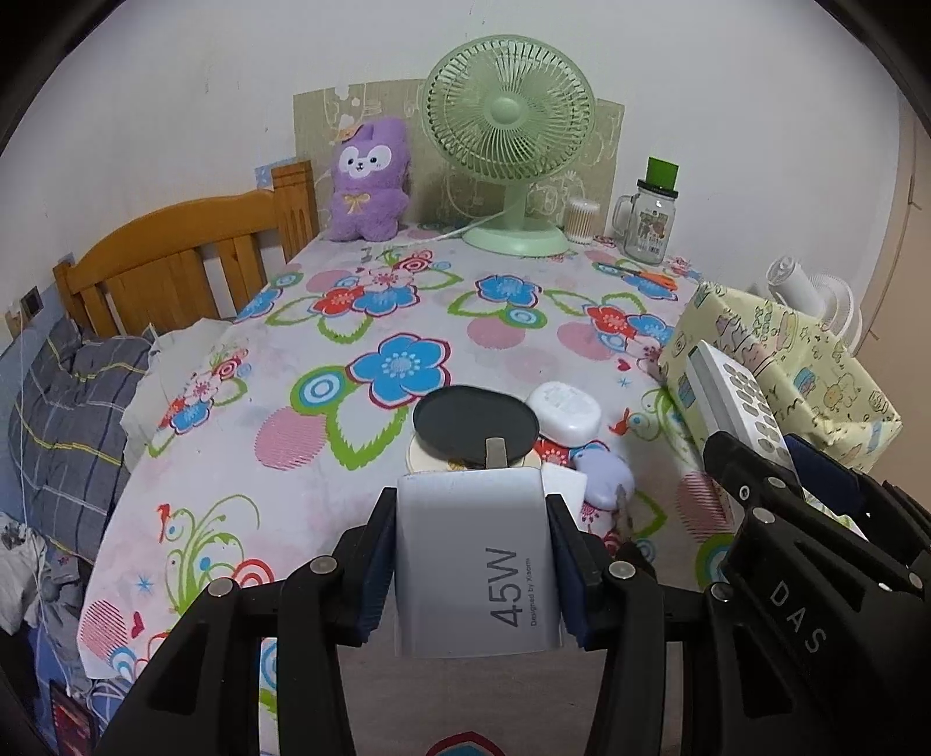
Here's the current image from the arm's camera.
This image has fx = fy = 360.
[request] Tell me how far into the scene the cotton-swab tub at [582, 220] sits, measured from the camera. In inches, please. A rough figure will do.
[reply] 21 inches
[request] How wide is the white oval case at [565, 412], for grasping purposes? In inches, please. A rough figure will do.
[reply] 2 inches
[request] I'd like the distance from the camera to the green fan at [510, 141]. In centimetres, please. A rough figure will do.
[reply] 34 centimetres
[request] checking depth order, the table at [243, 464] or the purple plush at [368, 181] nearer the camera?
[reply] the table
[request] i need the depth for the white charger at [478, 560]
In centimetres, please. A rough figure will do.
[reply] 9 centimetres
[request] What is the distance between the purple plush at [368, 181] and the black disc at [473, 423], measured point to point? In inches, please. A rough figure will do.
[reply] 18 inches
